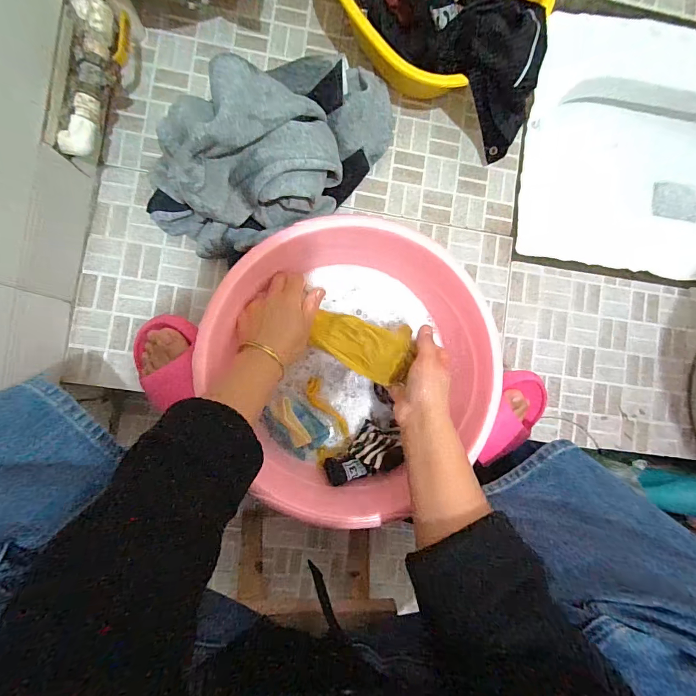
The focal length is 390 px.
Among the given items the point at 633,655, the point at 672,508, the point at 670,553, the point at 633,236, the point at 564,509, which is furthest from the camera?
the point at 633,236

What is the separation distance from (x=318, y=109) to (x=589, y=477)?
19.68 inches

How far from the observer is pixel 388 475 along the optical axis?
0.490m

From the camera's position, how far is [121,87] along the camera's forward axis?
50.9 cm

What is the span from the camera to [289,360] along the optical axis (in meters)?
0.437

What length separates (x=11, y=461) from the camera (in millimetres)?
302

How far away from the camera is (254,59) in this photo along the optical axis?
1.738 ft

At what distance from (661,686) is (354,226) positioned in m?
0.456

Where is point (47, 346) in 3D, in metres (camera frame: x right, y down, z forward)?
(-0.370, -0.002, 0.475)

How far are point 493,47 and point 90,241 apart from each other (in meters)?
0.562

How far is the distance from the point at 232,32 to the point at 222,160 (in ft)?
0.859

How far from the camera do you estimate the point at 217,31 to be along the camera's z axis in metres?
0.520

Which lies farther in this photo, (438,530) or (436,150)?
(436,150)

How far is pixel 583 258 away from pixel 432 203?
0.445 m

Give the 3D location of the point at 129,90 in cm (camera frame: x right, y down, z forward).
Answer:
(-29.2, -34.4, 51.6)

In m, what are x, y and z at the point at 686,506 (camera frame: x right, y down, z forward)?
(0.517, 0.241, 0.590)

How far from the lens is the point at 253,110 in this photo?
37.7cm

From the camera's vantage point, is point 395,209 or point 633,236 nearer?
point 395,209

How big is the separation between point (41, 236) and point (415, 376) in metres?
0.444

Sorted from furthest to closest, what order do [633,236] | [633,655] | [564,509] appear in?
[633,236]
[564,509]
[633,655]

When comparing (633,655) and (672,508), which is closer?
(633,655)

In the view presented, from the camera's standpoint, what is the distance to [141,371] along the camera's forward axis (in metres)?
0.481

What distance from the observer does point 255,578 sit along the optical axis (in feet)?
1.840
